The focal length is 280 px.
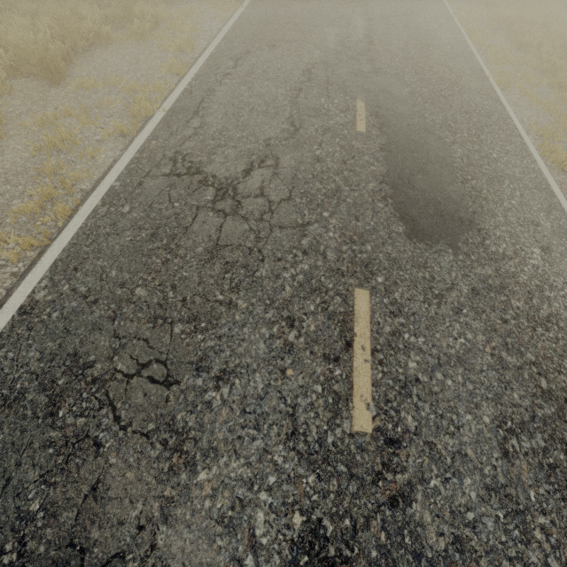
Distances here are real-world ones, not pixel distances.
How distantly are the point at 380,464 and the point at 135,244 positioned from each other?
3449 mm

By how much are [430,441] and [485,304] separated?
6.09 ft

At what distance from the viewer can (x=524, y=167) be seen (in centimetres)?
533

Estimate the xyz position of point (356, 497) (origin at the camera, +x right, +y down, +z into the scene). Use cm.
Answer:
(58, 169, 224)

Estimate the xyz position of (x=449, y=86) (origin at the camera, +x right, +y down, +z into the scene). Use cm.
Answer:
(404, -479, 689)

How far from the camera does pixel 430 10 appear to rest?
34.4 feet

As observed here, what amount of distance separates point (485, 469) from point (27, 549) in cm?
354

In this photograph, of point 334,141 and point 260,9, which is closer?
point 334,141

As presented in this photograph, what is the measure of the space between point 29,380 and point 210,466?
1.81 metres

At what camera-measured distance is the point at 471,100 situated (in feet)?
21.7

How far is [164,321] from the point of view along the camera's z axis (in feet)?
9.57

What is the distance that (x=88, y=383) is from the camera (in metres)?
2.55

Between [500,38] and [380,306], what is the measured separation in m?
13.4

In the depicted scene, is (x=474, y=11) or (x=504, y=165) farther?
(x=474, y=11)

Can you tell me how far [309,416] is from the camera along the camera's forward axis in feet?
8.30

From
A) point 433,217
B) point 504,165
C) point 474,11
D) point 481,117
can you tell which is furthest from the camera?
point 474,11

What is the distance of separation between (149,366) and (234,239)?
173cm

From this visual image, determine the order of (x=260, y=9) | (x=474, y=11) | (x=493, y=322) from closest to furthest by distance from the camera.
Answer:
1. (x=493, y=322)
2. (x=260, y=9)
3. (x=474, y=11)

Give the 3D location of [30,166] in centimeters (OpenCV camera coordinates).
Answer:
(-382, -177, 428)

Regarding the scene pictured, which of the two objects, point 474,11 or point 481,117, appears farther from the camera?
point 474,11

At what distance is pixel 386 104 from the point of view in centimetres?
594

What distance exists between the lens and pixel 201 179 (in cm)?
416

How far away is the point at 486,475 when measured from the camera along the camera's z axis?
243 cm
